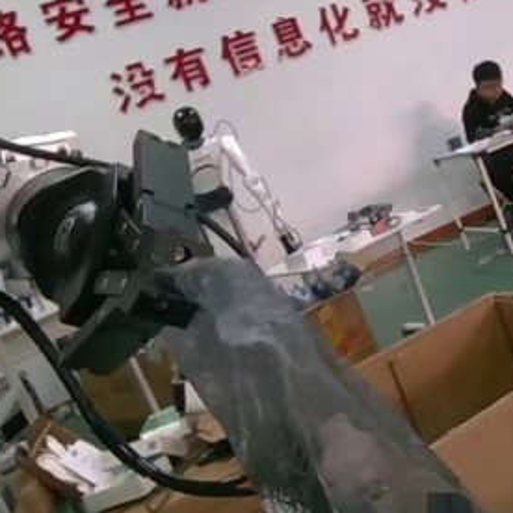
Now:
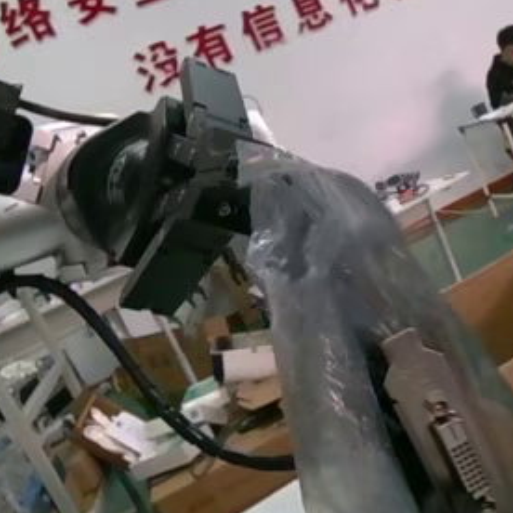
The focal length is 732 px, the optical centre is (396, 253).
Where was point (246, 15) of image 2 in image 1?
[225, 40]
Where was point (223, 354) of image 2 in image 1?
[185, 383]
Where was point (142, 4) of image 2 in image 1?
[120, 24]
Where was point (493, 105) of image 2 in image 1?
[468, 139]
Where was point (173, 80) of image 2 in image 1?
[148, 103]
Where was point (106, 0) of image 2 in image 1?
[85, 19]
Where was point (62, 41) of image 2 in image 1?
[37, 58]
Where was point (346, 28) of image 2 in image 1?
[325, 57]
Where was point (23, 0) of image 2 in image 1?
out of view
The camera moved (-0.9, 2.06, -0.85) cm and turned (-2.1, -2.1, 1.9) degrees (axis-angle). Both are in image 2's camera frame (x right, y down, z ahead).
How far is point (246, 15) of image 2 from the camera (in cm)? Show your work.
Same point in image 1: (225, 40)
Lens distortion: small
With the camera's turn undone = (225, 40) rotated by (2.1, 2.1, -1.9) degrees = (244, 18)
Disparity in y = 18 - 15 = 3 px, too small to triangulate
Depth ≈ 474.3 cm
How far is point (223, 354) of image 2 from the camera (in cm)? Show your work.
Same point in image 1: (185, 383)
Lens distortion: small
With the camera's turn undone = (185, 383) rotated by (2.1, 2.1, -1.9) degrees = (219, 361)
Disparity in y = 361 - 354 = 7 px, too small to triangulate
Depth ≈ 220.2 cm
